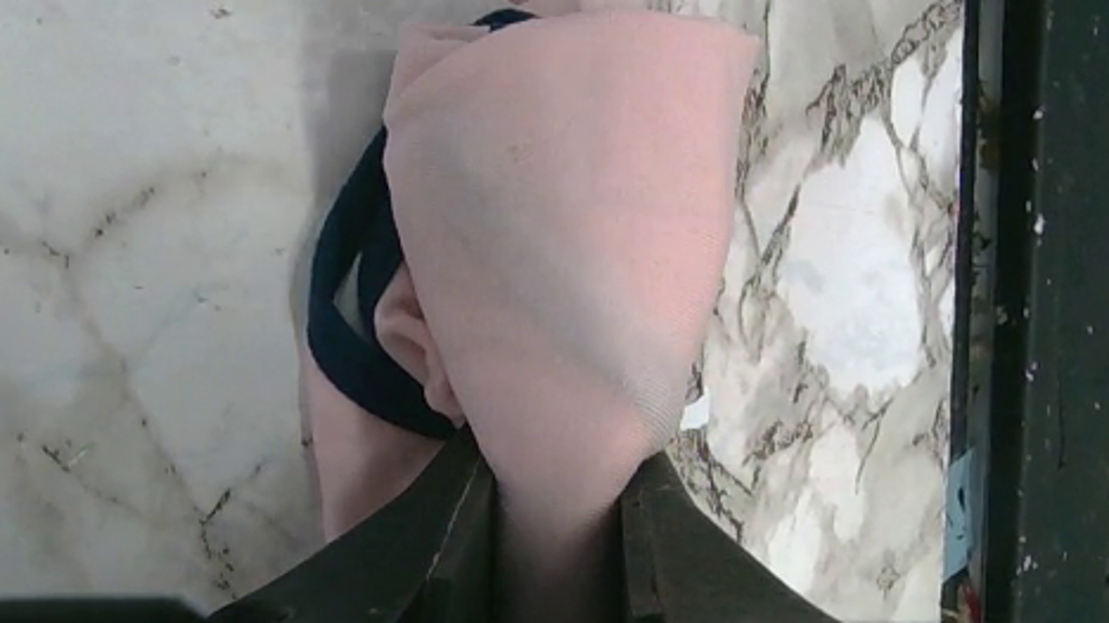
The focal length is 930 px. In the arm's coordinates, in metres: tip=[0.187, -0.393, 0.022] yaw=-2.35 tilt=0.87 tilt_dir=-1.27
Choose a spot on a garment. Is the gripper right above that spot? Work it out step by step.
Garment: pixel (524, 242)
Spot straight below the gripper: (528, 438)
Offset right in the picture ~ -0.019 m
Offset up in the picture ~ 0.035 m
Picture right, in the arm's axes = (cos(yaw), sin(yaw)) = (cos(-2.35), sin(-2.35)) = (-0.703, -0.711)
Picture up, in the arm's axes = (-sin(yaw), cos(yaw)) = (0.711, -0.703)
Move = offset right * picture right + offset up * picture up = -0.019 * (-0.703, -0.711) + 0.035 * (0.711, -0.703) = (0.038, -0.011) m
Target = tip + move = (0.187, -0.393) + (0.038, -0.011) = (0.225, -0.404) m
Distance to move = sqrt(0.038**2 + (-0.011)**2) = 0.040 m
Lined up (within 0.02 m)? 0.040 >= 0.02, so no
